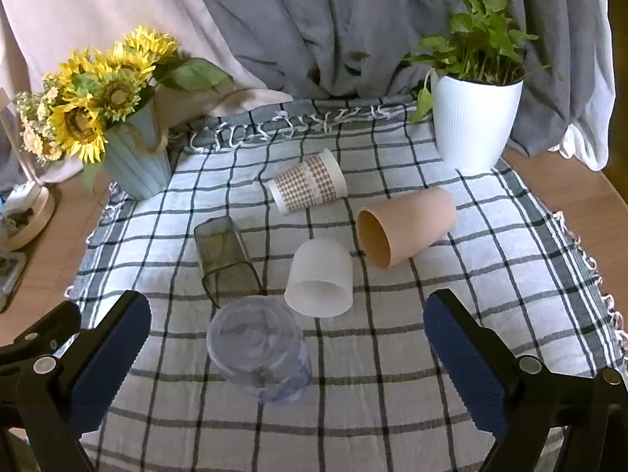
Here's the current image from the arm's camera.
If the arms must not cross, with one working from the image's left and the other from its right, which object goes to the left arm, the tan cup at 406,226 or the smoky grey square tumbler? the smoky grey square tumbler
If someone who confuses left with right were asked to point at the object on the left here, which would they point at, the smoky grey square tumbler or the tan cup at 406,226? the tan cup
